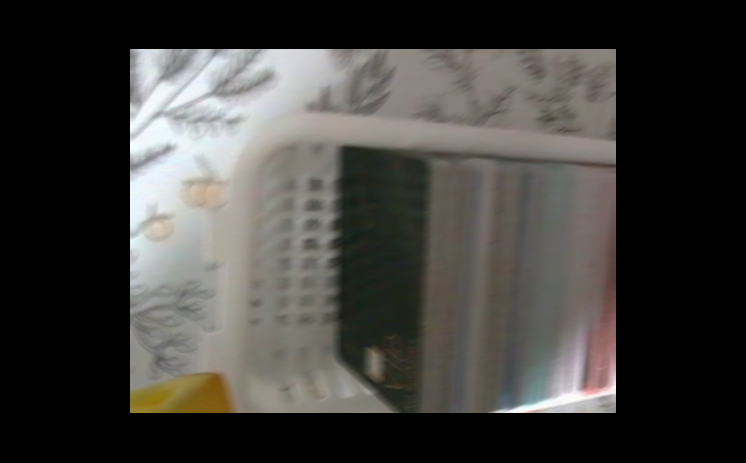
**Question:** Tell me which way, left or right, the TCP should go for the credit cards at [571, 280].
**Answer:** Looks like right.

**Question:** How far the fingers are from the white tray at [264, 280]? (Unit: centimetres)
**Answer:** Around 10.9 centimetres, I'd say.

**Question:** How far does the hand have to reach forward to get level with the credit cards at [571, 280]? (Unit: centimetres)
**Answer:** The credit cards at [571, 280]: 7.7 centimetres.

